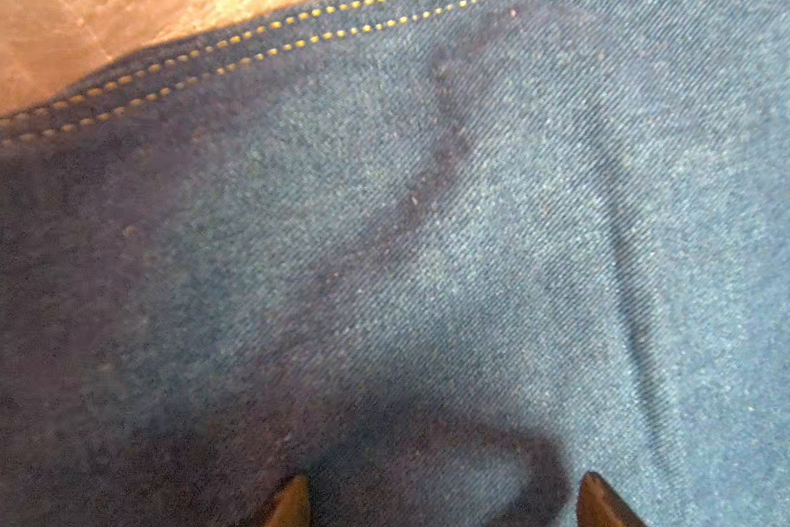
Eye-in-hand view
Q: how far left right up down to get on the denim
I need it in millimeters. Just the number. Use signs: + is right and down.
A: (+41, -54)
Q: Tool tip moves 80 millimeters along its heading. Still short of the denim afterwards? Yes or no?
A: No.
